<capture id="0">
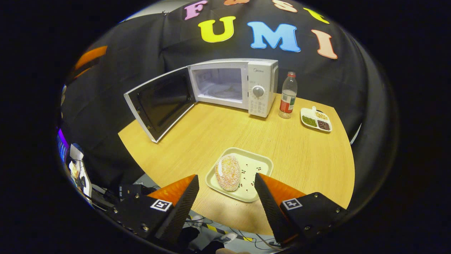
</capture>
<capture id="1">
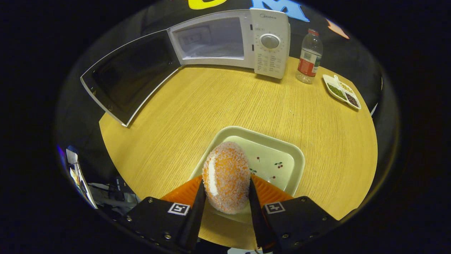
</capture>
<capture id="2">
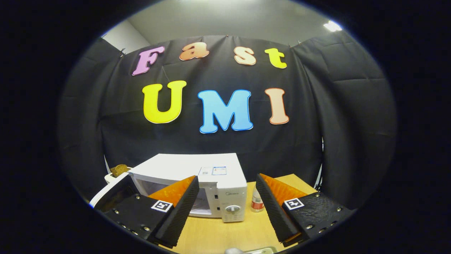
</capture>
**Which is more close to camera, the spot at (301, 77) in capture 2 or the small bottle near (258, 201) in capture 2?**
small bottle near (258, 201) in capture 2

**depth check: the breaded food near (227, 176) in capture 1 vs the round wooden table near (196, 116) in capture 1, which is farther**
round wooden table

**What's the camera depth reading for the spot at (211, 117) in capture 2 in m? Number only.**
0.691

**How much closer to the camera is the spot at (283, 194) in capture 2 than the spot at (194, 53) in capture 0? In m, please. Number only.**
0.686

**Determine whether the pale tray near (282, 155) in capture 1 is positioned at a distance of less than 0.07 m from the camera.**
nope

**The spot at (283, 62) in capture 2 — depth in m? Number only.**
0.765

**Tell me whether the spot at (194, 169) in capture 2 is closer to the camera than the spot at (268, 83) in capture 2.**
yep

